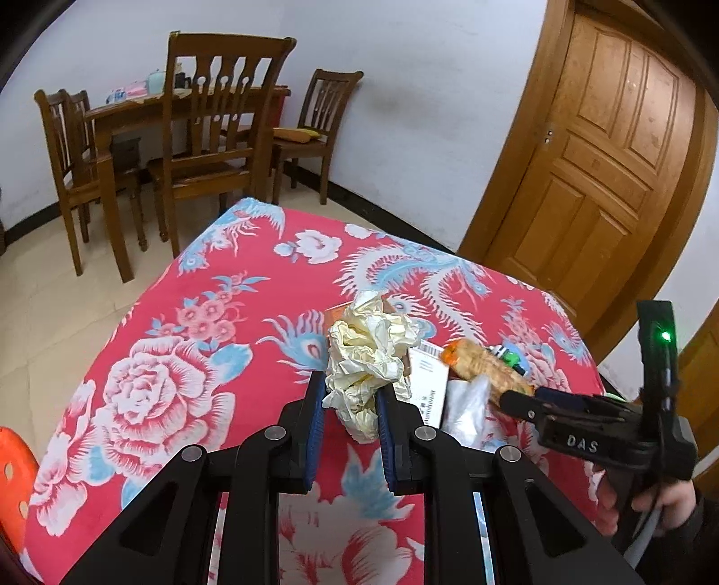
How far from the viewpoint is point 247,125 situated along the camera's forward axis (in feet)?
3.16

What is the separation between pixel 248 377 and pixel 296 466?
0.441 ft

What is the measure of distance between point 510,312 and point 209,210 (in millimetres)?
1649

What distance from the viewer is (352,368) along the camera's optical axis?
10.7cm

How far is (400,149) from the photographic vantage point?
134.8 centimetres

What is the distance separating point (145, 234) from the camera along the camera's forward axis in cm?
115.9

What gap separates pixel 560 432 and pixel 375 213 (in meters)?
1.66

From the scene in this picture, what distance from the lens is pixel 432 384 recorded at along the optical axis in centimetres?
19.6

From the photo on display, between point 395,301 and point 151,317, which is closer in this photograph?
point 151,317

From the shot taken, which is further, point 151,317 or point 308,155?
point 308,155

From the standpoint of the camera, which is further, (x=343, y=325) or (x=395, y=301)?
(x=395, y=301)

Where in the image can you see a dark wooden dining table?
(135, 112)

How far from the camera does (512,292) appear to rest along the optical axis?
376 mm

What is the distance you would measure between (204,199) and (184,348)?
68.83 inches

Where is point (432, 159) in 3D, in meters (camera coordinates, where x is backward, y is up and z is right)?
(-1.255, 0.768, 0.413)

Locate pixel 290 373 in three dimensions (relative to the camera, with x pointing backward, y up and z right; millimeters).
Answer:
(-198, -48, -46)

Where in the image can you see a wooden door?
(598, 152)

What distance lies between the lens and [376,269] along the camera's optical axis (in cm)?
32.3

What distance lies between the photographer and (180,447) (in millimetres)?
134
